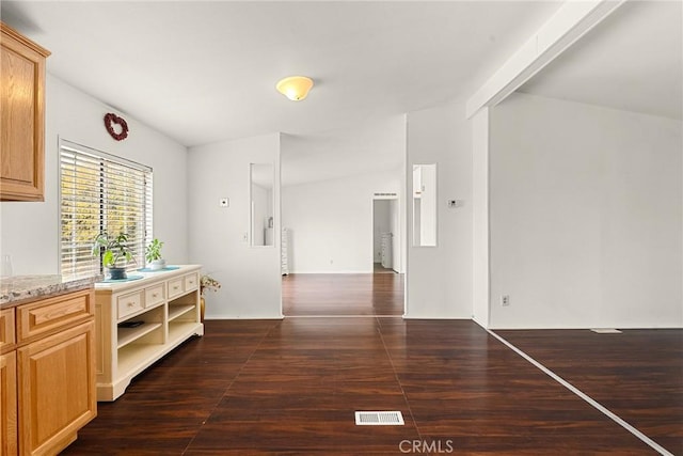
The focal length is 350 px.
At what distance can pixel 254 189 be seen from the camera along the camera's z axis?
865 cm

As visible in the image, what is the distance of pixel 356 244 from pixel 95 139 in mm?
6803

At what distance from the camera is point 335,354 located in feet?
10.6

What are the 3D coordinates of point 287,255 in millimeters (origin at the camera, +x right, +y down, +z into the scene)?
(-1413, 727, 9141)

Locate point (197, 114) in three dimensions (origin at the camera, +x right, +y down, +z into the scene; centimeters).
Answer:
(-149, -117, 362)

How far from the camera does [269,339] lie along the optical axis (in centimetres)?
370

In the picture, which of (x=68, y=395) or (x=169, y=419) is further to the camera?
(x=169, y=419)

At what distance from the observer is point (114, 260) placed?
2.87 m

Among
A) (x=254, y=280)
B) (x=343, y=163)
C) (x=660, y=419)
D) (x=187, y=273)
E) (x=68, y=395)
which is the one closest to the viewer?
(x=68, y=395)

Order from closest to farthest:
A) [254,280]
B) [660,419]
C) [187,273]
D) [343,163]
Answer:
[660,419] → [187,273] → [254,280] → [343,163]

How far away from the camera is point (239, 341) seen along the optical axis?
3.63 m

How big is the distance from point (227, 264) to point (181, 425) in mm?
2680

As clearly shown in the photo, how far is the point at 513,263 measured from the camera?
13.1ft

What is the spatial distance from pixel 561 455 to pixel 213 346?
2932 millimetres

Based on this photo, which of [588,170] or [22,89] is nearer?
[22,89]

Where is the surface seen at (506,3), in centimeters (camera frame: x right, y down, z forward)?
(111, -152, 236)

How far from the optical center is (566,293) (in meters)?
4.00

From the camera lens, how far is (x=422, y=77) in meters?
3.46

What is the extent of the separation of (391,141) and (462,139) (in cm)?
151

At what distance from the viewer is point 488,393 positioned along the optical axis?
2445 millimetres

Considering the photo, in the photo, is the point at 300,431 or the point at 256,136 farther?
the point at 256,136

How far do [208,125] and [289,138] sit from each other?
49.8 inches

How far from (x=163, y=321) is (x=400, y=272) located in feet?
21.2
